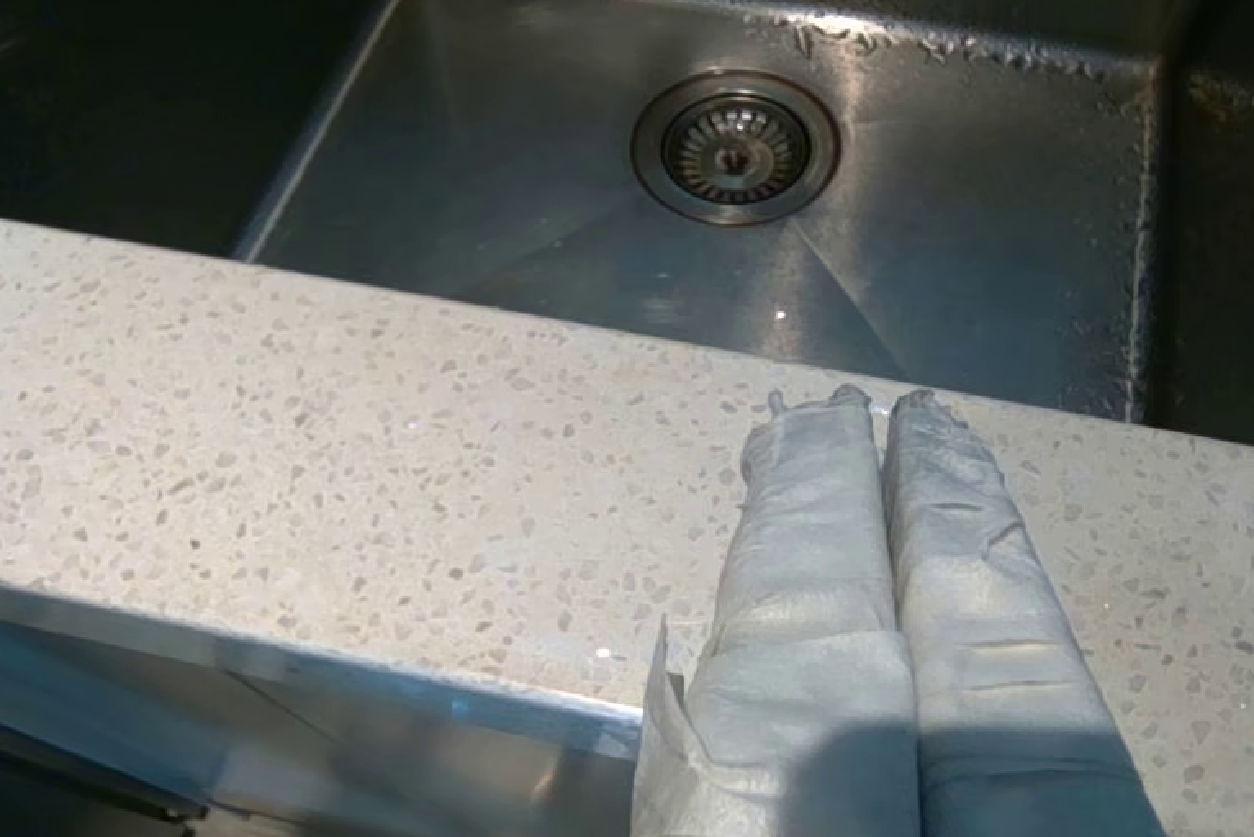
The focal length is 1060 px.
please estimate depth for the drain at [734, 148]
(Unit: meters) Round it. 0.60 m
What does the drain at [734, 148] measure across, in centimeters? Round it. 12 cm
